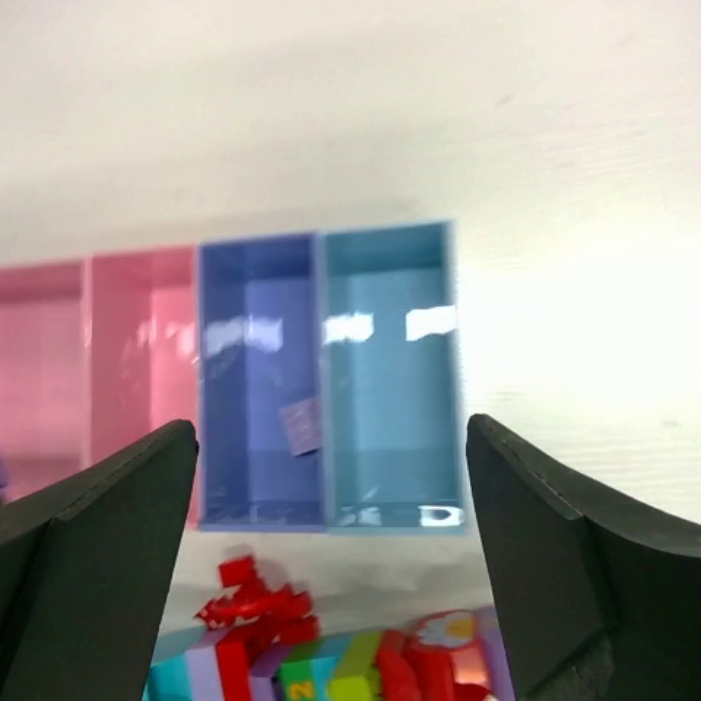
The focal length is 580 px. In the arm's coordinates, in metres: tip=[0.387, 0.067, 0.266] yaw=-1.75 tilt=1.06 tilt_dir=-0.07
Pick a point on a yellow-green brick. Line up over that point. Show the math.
Yellow-green brick: pixel (355, 682)
Going straight down, the gripper lands at: (417, 446)
Error right in the picture ≈ -0.029 m
Error up in the picture ≈ -0.120 m
Picture right, in the arm's axes = (cos(yaw), sin(yaw)) = (cos(-1.75), sin(-1.75)) = (-0.178, -0.984)
Picture up, in the arm's axes = (-sin(yaw), cos(yaw)) = (0.984, -0.178)
Move = error right × picture right + error up × picture up = -0.029 × (-0.178, -0.984) + (-0.120) × (0.984, -0.178) = (-0.113, 0.050) m
Target = tip + move = (0.387, 0.067) + (-0.113, 0.050) = (0.274, 0.117) m
Length of the move = √((-0.113)² + 0.050²) = 0.124 m
Lined up to begin with (within 0.02 m)? 0.124 ≥ 0.02, so no
